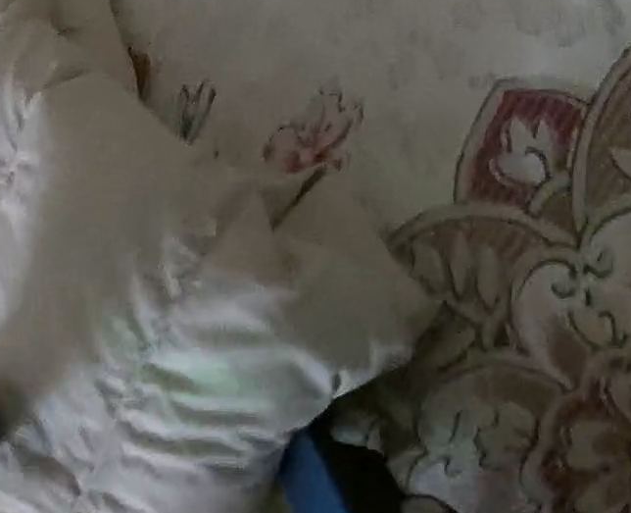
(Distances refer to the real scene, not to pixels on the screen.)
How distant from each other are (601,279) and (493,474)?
37 millimetres

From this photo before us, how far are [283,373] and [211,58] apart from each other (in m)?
0.108

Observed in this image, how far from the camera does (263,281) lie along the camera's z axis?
92 millimetres

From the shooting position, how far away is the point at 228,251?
0.095m

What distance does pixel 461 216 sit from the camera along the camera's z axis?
111 millimetres

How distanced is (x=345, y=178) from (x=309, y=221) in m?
0.022

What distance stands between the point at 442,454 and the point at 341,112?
75 millimetres

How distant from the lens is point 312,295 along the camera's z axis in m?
0.095

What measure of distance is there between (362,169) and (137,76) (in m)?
0.101

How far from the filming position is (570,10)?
10.3 centimetres

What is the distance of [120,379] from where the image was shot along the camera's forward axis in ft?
0.313

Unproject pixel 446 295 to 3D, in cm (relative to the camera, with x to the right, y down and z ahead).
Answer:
(2.5, 0.7, 11.0)

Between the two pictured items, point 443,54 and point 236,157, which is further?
point 236,157

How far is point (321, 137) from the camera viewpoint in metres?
0.136

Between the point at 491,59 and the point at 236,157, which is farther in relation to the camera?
the point at 236,157

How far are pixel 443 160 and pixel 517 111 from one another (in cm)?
1.8

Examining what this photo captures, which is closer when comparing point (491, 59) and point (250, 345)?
point (250, 345)

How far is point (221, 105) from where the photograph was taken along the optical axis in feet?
0.525

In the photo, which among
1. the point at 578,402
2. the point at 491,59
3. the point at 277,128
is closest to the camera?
the point at 578,402

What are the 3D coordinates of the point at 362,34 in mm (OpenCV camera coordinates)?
(13, -51, 134)

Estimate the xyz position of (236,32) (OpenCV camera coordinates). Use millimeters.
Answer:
(-20, -63, 161)

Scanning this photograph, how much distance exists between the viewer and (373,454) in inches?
3.72

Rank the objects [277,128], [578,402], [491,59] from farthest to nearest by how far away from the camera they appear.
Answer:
[277,128]
[491,59]
[578,402]
